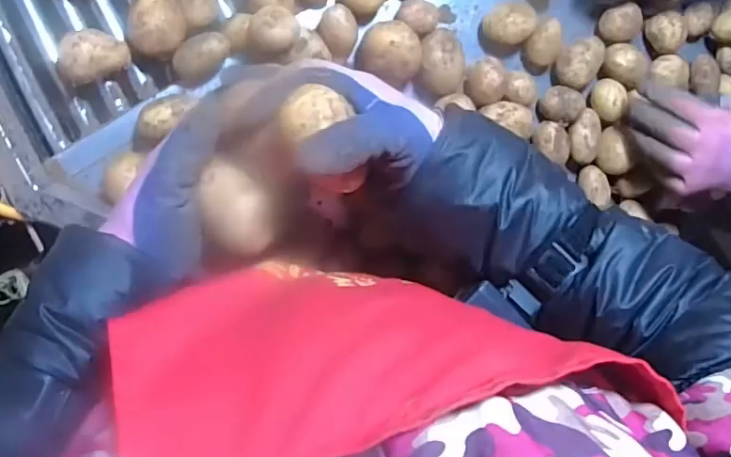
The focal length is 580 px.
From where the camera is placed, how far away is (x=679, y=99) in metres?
0.471

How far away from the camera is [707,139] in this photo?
452mm

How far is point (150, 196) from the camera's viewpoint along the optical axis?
35.4 centimetres

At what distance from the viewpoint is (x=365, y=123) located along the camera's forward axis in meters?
0.325

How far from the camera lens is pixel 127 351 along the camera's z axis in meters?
0.250

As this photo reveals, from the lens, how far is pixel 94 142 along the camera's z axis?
1.522ft

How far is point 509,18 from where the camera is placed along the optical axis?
0.487 metres

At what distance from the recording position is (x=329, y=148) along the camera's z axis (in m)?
0.318

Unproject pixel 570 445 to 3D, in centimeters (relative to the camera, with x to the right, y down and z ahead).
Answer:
(6.7, 7.2, 17.2)

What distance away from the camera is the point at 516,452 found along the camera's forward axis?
16.9cm

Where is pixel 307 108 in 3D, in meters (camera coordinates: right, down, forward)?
(-0.033, -0.069, 0.327)
